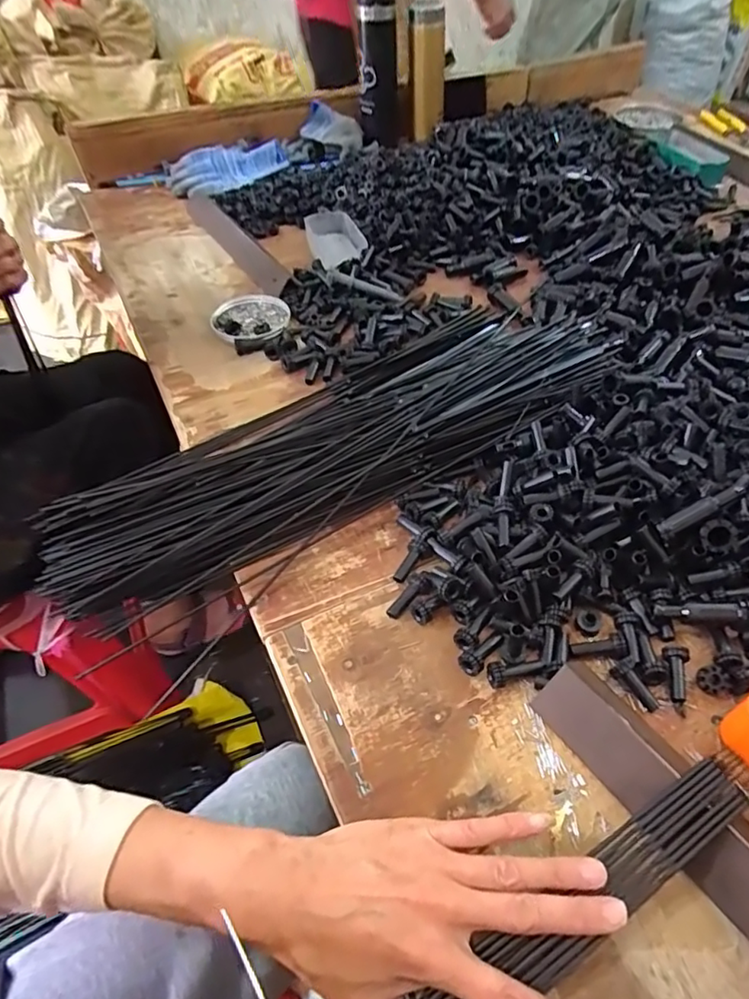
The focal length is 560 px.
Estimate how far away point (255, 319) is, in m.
0.67
